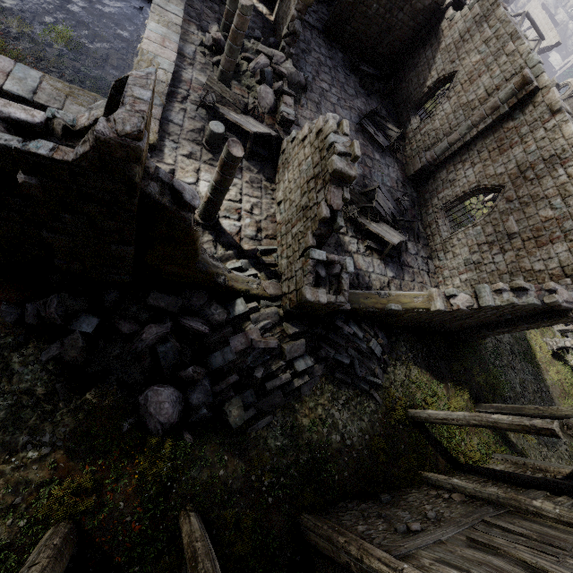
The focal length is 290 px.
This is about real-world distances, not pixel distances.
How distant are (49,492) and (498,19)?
81.9ft

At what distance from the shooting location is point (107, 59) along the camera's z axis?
10820 millimetres

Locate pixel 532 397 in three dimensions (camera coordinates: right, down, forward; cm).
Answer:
(1352, 613, 1577)

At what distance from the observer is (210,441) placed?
7277 millimetres

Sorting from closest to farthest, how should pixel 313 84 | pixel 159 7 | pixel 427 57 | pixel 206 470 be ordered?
pixel 206 470, pixel 159 7, pixel 313 84, pixel 427 57

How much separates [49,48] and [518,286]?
59.5 ft

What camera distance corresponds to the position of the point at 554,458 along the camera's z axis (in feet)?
46.6

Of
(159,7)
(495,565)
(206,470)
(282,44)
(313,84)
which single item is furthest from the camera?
(313,84)

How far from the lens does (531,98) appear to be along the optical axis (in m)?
12.7

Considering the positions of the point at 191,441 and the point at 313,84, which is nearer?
the point at 191,441

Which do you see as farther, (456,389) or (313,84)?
(313,84)

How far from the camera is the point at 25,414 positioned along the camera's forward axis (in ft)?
19.3

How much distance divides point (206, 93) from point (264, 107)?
130 inches

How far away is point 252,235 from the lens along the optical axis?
10.7 meters

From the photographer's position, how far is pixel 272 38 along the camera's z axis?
1486cm

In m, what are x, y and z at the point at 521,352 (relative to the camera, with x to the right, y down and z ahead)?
(14.27, 3.99, 17.39)

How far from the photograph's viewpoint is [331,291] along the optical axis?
330 inches

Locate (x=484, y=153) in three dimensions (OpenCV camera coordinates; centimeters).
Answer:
(983, -659, 1420)

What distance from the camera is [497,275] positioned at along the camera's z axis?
505 inches

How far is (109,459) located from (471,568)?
727 centimetres

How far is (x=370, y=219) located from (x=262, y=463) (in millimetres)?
10831

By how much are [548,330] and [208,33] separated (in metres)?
26.5

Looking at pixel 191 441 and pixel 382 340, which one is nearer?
pixel 191 441
